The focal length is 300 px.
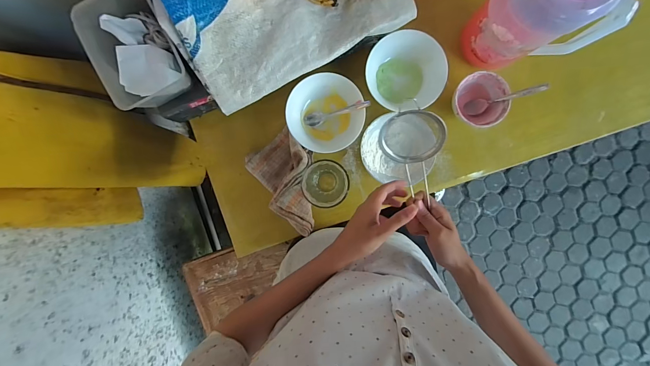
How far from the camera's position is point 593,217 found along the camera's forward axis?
4.370 ft

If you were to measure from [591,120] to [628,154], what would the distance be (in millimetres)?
1076

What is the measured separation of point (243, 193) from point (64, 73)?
0.456 metres

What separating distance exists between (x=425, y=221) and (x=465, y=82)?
289 millimetres

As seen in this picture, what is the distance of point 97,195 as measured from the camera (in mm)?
672

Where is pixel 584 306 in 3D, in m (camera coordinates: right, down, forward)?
(1.194, 0.567, 1.357)

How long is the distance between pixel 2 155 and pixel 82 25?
246 millimetres

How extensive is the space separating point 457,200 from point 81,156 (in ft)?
4.396

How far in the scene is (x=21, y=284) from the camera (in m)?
0.543

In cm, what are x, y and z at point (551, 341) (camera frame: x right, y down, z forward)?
(105.2, 73.4, 137.2)

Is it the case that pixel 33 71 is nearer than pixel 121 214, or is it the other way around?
pixel 33 71

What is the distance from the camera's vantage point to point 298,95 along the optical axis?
0.558m

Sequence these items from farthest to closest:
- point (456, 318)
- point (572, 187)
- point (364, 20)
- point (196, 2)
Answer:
point (572, 187) > point (364, 20) > point (196, 2) > point (456, 318)

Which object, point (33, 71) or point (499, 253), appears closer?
point (33, 71)

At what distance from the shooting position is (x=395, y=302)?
0.336 m

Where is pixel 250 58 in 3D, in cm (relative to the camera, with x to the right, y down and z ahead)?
(-11.5, -19.2, 45.5)

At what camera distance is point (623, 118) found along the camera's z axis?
0.571 metres

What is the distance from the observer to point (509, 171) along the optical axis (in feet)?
4.324

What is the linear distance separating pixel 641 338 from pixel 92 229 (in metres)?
2.207

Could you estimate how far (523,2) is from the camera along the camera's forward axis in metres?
0.394

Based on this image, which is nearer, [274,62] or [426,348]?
[426,348]

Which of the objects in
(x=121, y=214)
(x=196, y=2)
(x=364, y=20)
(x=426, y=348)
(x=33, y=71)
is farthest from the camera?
(x=121, y=214)

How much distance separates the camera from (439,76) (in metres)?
0.546
